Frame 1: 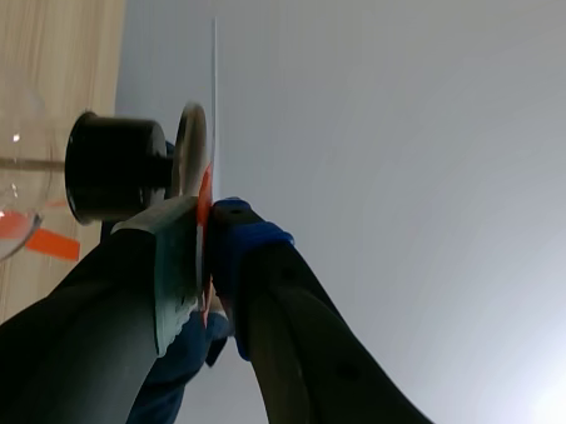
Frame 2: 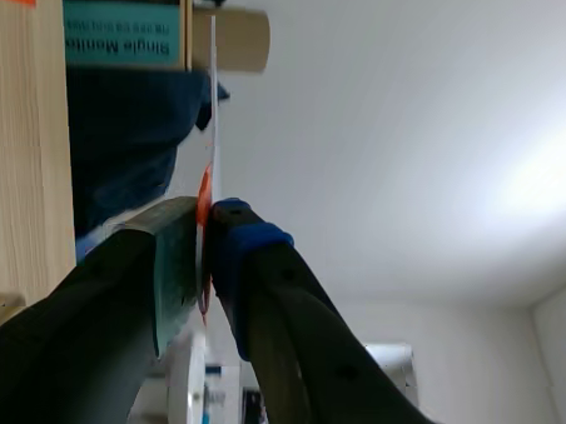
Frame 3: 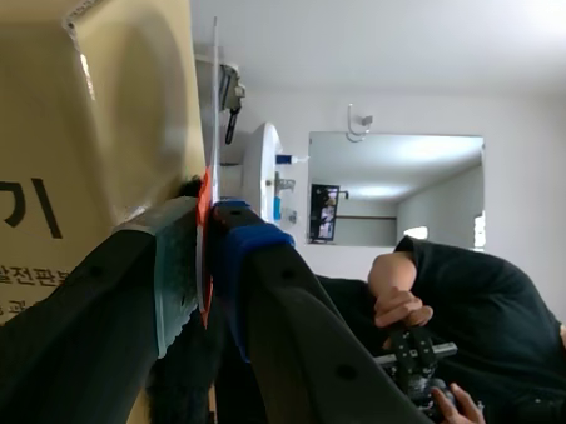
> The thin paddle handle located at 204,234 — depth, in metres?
Roughly 0.120m.
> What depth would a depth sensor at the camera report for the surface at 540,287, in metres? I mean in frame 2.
Roughly 2.243m.
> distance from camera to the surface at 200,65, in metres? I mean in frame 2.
Roughly 0.580m.
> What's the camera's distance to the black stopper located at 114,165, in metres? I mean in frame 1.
Roughly 0.153m.
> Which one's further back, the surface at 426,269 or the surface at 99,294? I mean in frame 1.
The surface at 426,269.
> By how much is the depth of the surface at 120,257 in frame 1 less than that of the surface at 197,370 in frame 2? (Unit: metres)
2.119m.
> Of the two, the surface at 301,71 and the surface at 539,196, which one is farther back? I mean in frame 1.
The surface at 539,196.
